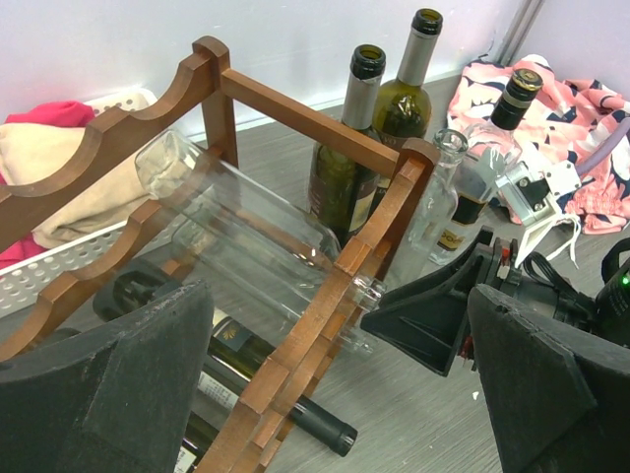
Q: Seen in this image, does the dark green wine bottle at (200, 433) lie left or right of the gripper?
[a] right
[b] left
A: b
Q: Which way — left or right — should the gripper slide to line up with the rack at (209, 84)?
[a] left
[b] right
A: a
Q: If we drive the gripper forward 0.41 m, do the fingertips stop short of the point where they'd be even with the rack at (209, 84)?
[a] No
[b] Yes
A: a
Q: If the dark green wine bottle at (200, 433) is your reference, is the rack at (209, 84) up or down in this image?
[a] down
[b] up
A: b
